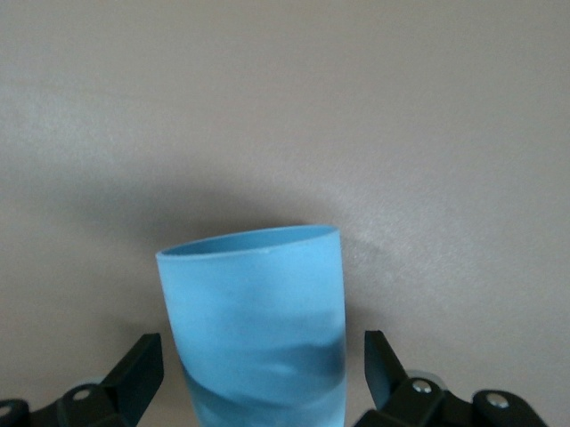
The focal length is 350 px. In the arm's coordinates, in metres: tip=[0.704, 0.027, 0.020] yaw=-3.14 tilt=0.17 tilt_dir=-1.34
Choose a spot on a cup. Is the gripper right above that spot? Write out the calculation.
Cup: at (259, 330)
Going straight down, the gripper lands at: (264, 340)
Gap right in the picture ≈ 0.003 m
Gap up in the picture ≈ 0.017 m
Picture right, in the arm's axes = (cos(yaw), sin(yaw)) = (cos(-3.14), sin(-3.14)) = (-1.000, -0.002)
Picture up, in the arm's axes = (-sin(yaw), cos(yaw)) = (0.002, -1.000)
Move = gap right × picture right + gap up × picture up = 0.003 × (-1.000, -0.002) + 0.017 × (0.002, -1.000) = (-0.003, -0.017) m
Target = tip + move = (0.704, 0.027) + (-0.003, -0.017) = (0.701, 0.010) m
Distance to move = √((-0.003)² + (-0.017)²) = 0.017 m
Lined up (within 0.02 m)? 0.017 < 0.02, so yes
